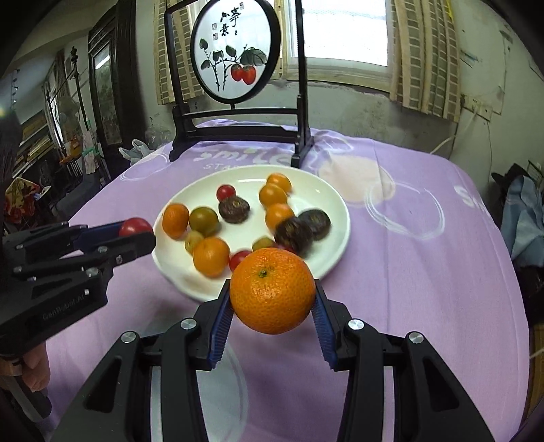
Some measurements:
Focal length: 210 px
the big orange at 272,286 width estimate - 43 mm
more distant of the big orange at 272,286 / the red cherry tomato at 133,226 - the red cherry tomato
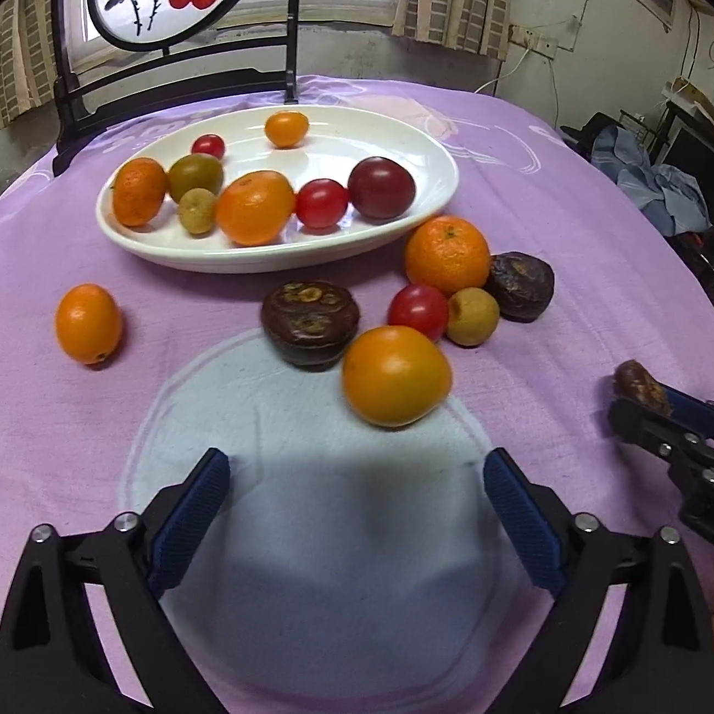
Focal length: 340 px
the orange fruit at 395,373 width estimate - 37 mm
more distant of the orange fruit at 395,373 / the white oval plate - the white oval plate
